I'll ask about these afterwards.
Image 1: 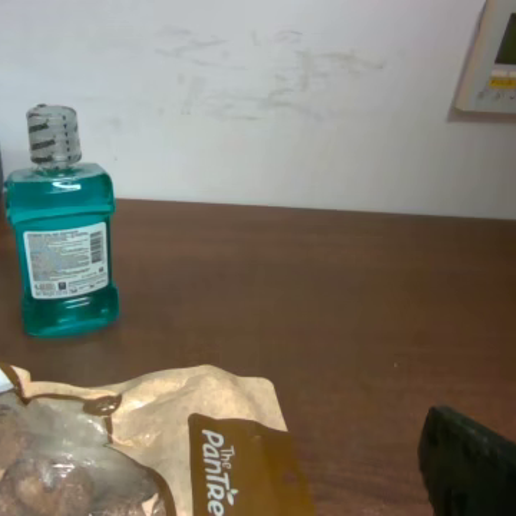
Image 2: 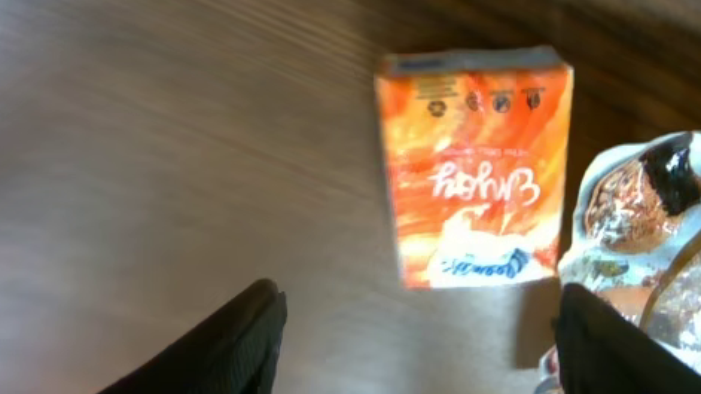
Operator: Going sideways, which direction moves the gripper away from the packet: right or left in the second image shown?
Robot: Left.
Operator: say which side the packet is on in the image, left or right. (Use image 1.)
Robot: Left.
